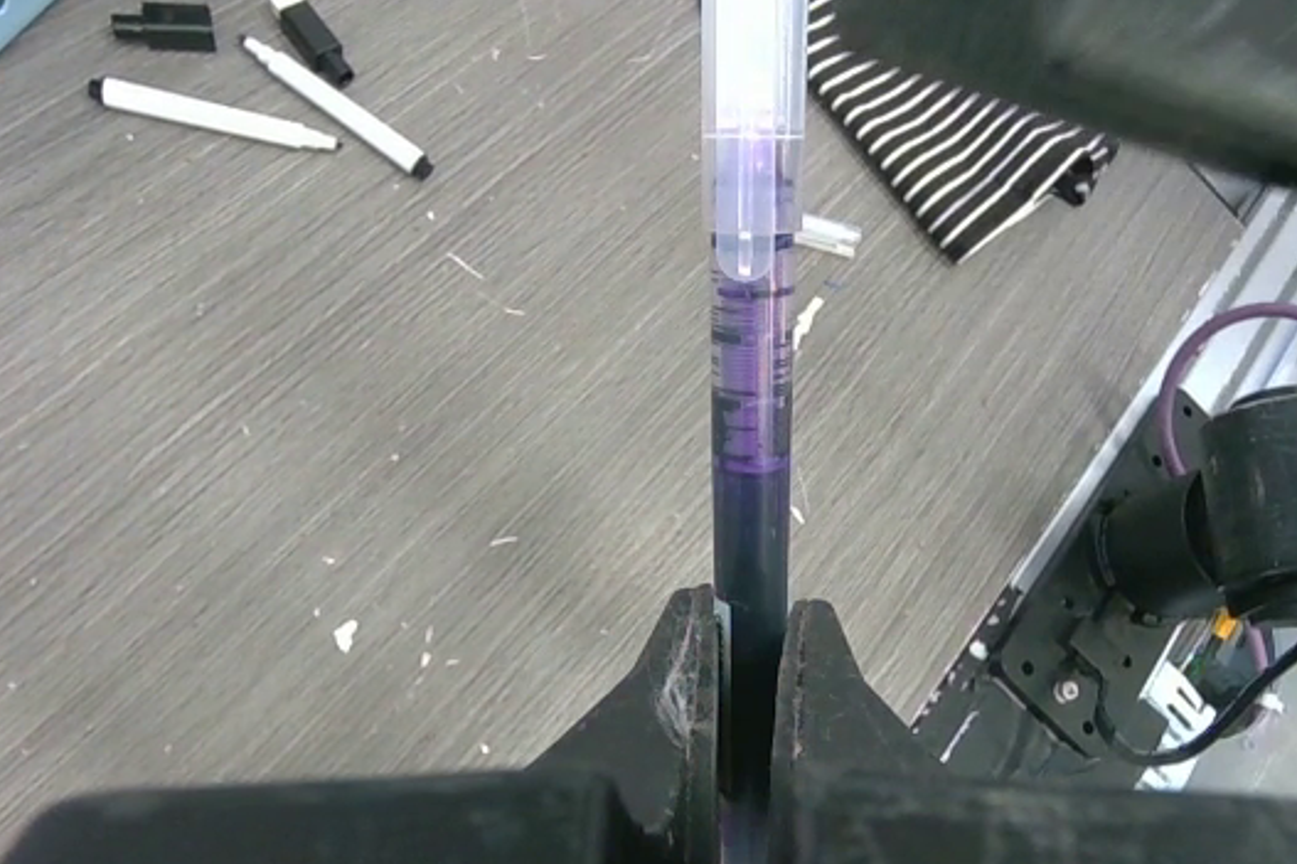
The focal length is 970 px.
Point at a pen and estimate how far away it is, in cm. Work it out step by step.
Position in the image: (306, 84)
Edge pixels: (241, 39), (430, 173)
Apparent span = √((430 - 241)² + (173 - 39)²) = 232 px
Physical span ≈ 8.6 cm
Distance = focal length × physical span / apparent span = 970 × 8.6 / 232 = 36.0 cm
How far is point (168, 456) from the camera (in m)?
0.33
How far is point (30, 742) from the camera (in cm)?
29.5
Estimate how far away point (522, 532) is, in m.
0.37
